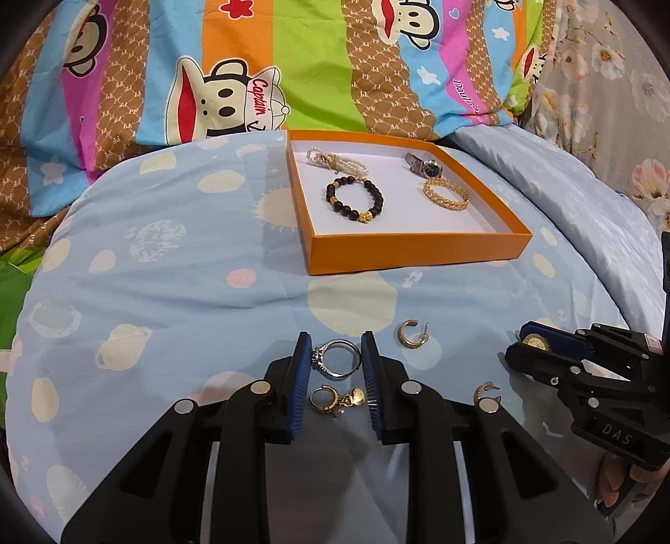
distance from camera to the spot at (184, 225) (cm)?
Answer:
18.1 cm
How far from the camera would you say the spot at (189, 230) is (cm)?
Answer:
17.9 cm
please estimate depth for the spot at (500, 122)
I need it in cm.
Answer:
57.4 cm
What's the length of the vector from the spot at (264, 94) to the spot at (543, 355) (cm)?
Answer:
49.9 cm
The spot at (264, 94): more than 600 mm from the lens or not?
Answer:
Nope
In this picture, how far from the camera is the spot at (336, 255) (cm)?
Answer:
15.3 cm
